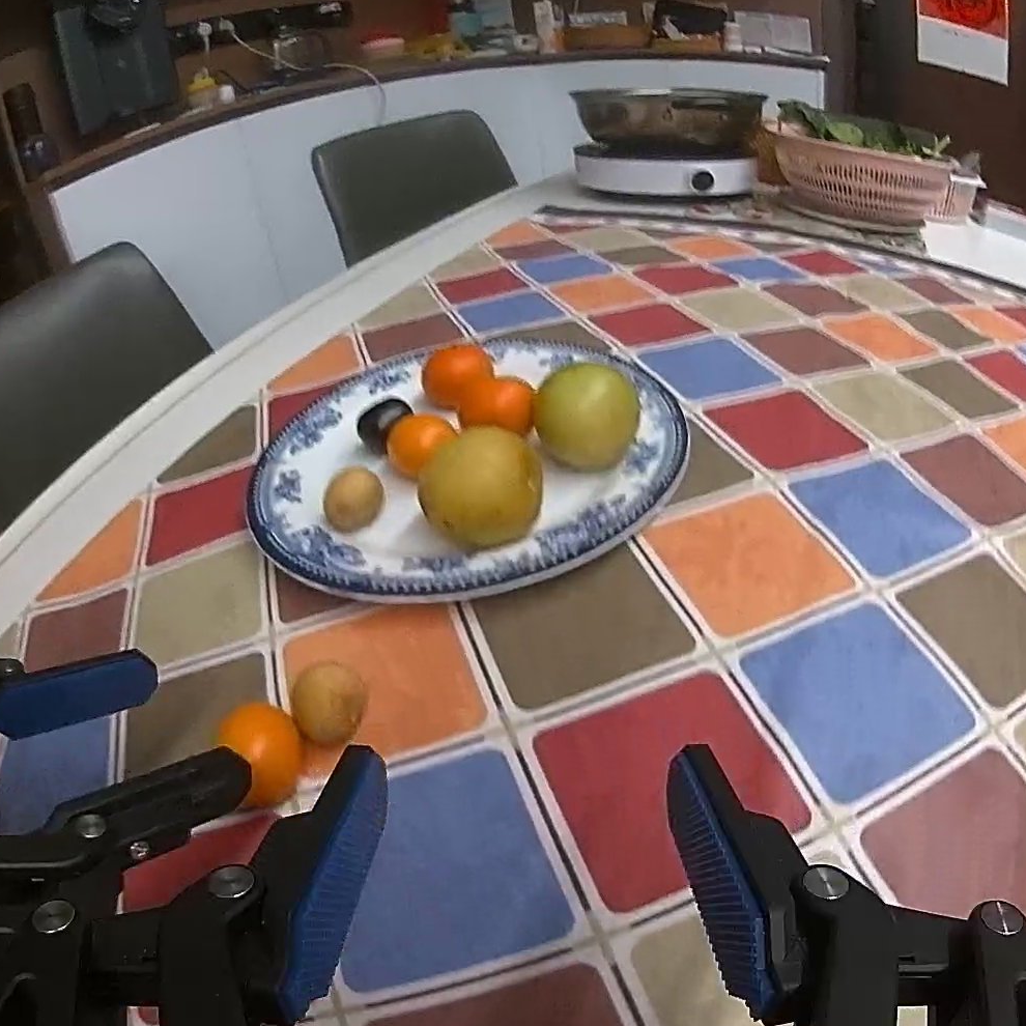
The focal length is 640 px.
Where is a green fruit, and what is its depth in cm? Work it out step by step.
Location: (589, 404)
Edge pixels: (587, 362), (587, 471)
Size in the image = 471 − 362 = 109 px
Actual size ≈ 4.9 cm
Depth = focal length × actual size / size in the image = 640 × 4.9 / 109 = 28.8 cm
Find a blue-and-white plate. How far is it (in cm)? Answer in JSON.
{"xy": [399, 559], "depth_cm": 25.6}
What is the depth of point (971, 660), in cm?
19.9
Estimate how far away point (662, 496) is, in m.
0.26
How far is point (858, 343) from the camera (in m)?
0.38
